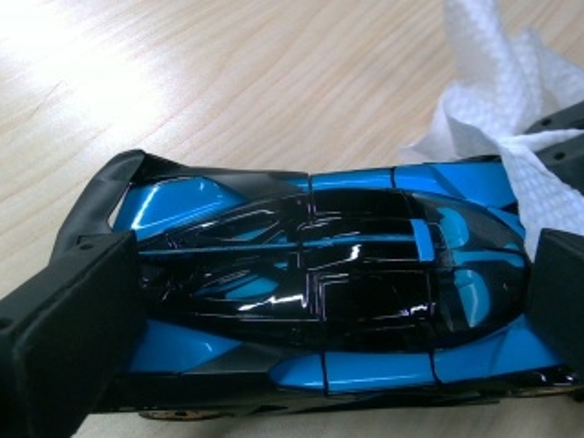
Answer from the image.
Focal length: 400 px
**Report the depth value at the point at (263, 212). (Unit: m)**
0.101

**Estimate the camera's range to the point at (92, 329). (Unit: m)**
0.067

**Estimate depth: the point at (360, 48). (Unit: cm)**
19.1

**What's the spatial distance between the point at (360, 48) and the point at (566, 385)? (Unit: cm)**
16.2

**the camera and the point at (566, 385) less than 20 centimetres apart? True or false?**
true

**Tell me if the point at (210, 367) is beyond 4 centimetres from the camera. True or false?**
true

